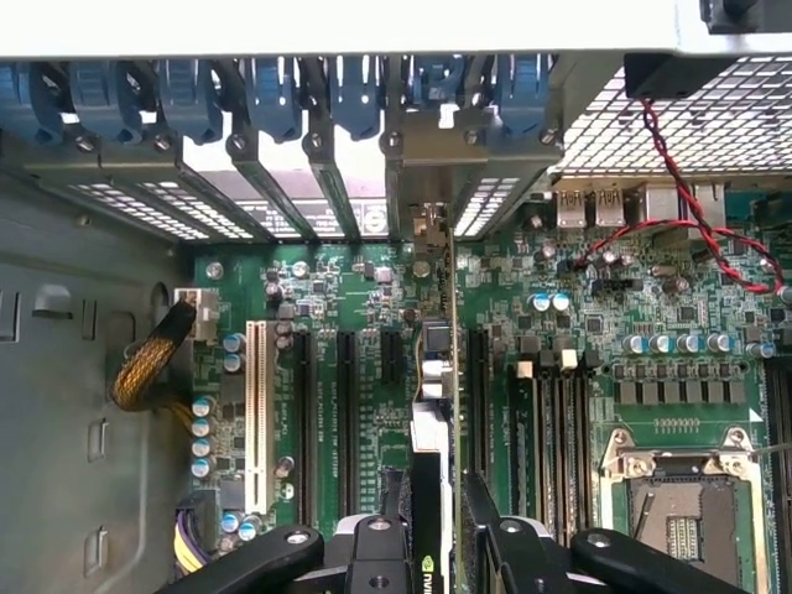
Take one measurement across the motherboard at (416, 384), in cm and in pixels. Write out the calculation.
Physical size ≈ 27.6 cm
Endpoints: (195, 368), (768, 410)
Size in pixels = √((768 - 195)² + (410 - 368)²) = 575 px
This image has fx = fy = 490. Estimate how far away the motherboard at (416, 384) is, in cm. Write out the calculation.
Depth = focal length × physical size / size in pixels = 490 × 27.6 / 575 = 23.5 cm
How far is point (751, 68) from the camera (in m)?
0.12
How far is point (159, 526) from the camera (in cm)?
21.0
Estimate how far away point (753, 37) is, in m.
0.09
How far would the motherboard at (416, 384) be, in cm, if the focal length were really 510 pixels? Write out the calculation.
Depth = focal length × physical size / size in pixels = 510 × 27.6 / 575 = 24.5 cm
